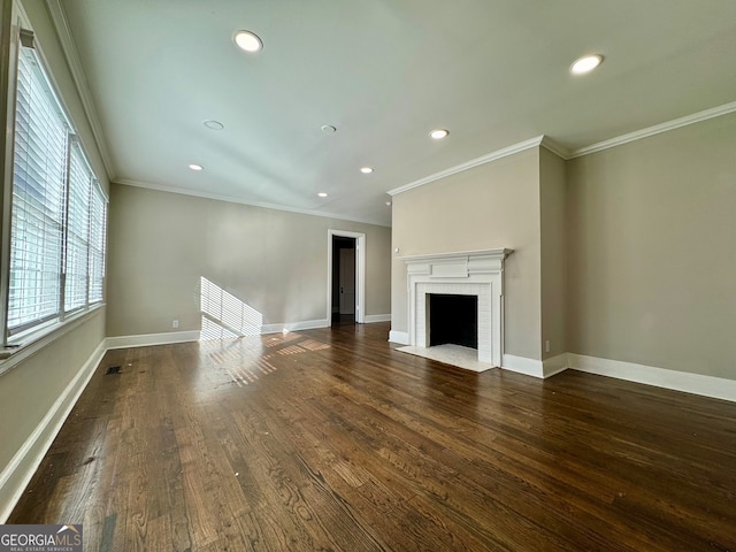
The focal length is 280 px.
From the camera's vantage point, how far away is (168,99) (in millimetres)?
2512

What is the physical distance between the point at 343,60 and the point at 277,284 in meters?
4.63

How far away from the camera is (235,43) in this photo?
1.90 meters

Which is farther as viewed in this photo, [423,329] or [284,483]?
[423,329]

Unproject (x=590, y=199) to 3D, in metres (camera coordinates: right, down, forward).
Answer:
(2.71, -0.93, 3.39)

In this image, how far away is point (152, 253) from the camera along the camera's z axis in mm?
4680

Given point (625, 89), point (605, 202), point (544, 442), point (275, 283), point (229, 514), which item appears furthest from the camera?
point (275, 283)

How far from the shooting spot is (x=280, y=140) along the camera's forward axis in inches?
127

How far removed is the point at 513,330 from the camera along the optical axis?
3369 millimetres

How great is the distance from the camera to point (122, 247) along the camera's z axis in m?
4.45

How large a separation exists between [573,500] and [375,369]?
222 cm

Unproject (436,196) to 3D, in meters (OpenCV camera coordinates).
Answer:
(1.06, -1.24, 4.31)

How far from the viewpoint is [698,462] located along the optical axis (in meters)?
1.67

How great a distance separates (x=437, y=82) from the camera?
227cm

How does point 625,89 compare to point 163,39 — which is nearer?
point 163,39

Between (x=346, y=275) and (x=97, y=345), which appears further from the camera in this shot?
(x=346, y=275)

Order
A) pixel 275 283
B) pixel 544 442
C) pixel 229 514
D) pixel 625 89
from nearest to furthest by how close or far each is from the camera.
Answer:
pixel 229 514 → pixel 544 442 → pixel 625 89 → pixel 275 283

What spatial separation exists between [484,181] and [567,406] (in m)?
2.70

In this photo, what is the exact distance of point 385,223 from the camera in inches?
295

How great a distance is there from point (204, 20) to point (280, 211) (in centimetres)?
437

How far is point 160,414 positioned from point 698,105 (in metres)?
5.42

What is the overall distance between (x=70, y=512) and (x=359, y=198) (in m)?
5.07

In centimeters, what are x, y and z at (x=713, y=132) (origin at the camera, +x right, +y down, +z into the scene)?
(330, -137, 266)
